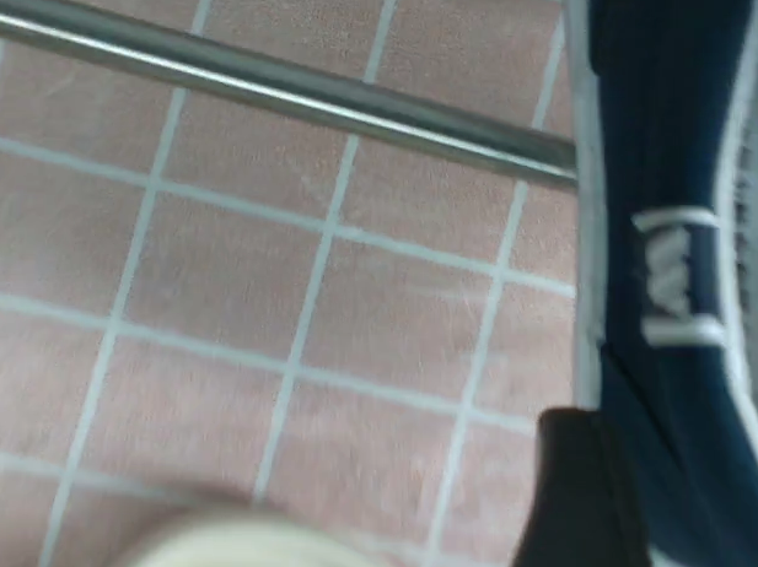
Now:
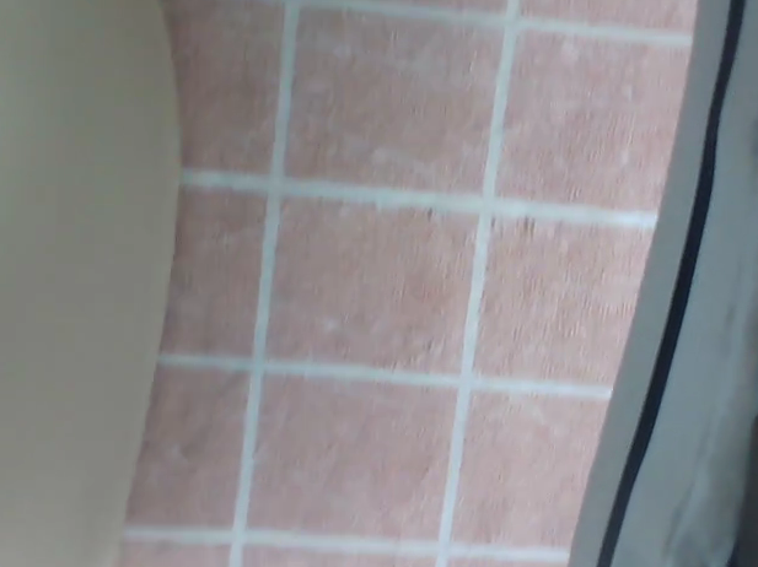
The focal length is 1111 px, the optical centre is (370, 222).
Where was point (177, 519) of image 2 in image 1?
out of view
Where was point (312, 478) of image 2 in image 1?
out of view
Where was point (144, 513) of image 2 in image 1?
out of view
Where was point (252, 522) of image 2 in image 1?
out of view
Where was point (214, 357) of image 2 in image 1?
out of view
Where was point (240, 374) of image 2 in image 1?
out of view
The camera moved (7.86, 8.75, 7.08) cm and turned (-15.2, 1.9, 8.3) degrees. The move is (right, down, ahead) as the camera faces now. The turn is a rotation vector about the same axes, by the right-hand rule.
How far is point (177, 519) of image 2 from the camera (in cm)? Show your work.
Match in image 1: out of view, so can't triangulate
Depth by eye ≈ 26.6 cm
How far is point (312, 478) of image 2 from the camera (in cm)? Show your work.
Match in image 1: out of view, so can't triangulate
Depth by eye ≈ 26.8 cm
